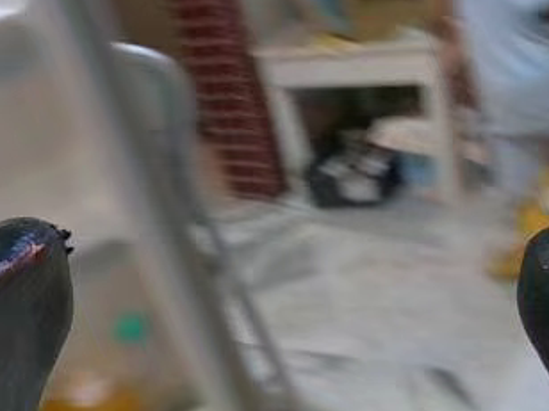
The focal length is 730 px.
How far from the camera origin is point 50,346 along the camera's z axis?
94mm

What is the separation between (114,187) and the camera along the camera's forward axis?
2.072 ft

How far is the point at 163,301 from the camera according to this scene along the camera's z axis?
68.7 centimetres

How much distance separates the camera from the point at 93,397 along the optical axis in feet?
2.32

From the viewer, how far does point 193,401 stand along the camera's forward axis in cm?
75.2

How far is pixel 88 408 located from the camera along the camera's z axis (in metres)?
0.71

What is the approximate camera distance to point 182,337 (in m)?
0.70

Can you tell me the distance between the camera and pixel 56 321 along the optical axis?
9.6 centimetres

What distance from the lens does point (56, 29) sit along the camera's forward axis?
0.56m
